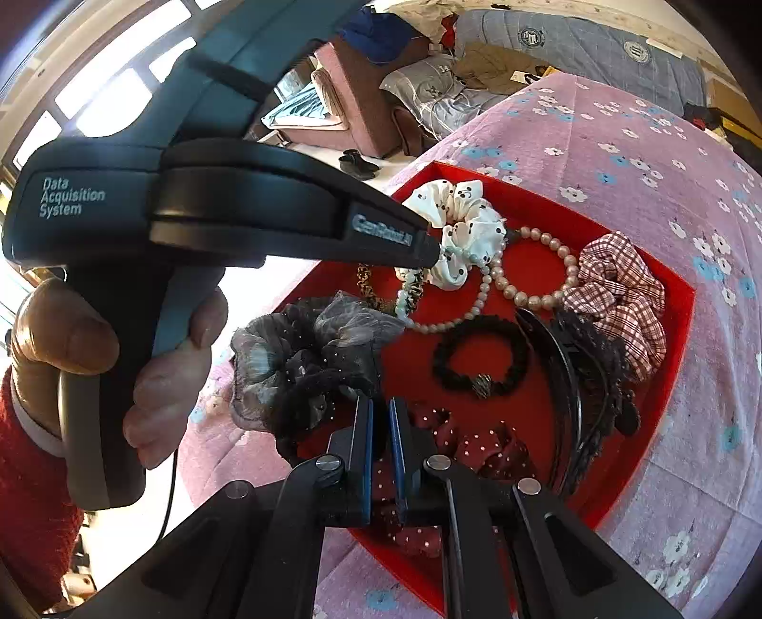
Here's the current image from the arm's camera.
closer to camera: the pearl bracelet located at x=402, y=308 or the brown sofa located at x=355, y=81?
Should be the pearl bracelet.
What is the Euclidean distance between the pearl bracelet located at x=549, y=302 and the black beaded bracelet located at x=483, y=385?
Looks like 2.7 inches.
